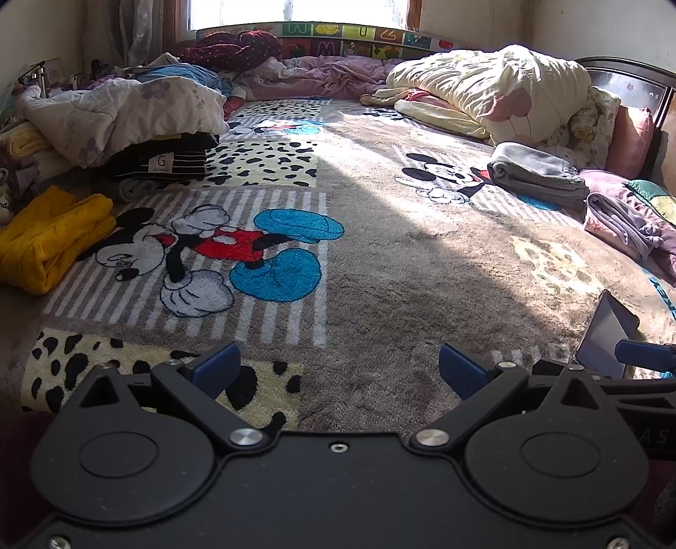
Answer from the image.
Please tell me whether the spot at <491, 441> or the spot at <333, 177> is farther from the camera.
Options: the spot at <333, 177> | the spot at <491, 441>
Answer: the spot at <333, 177>
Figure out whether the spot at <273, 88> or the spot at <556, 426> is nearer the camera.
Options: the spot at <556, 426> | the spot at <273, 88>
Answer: the spot at <556, 426>
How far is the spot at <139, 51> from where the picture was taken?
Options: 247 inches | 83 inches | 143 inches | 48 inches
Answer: 48 inches
